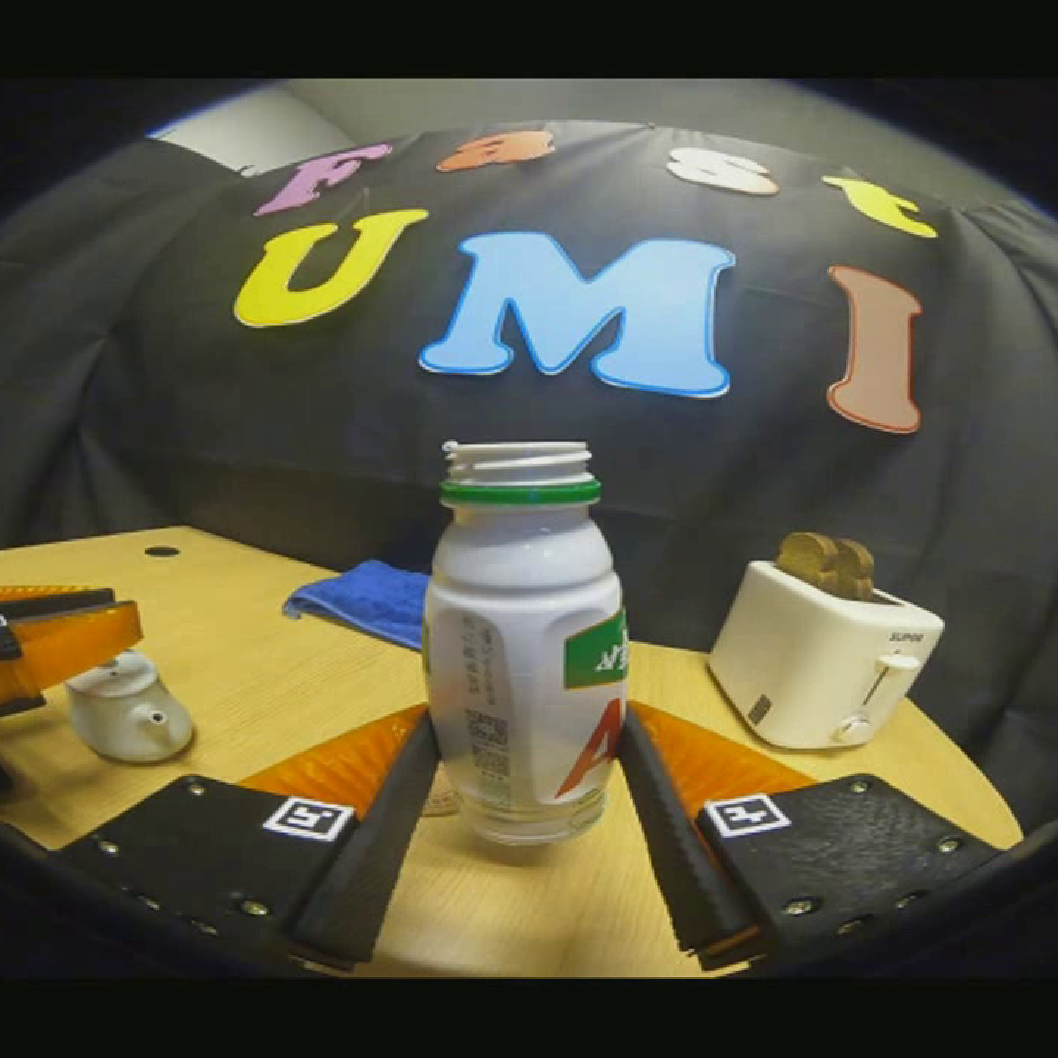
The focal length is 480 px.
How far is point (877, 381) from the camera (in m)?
0.389
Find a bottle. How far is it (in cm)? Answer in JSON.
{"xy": [525, 614], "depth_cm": 10.5}
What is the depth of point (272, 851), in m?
0.061
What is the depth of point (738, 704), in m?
0.369
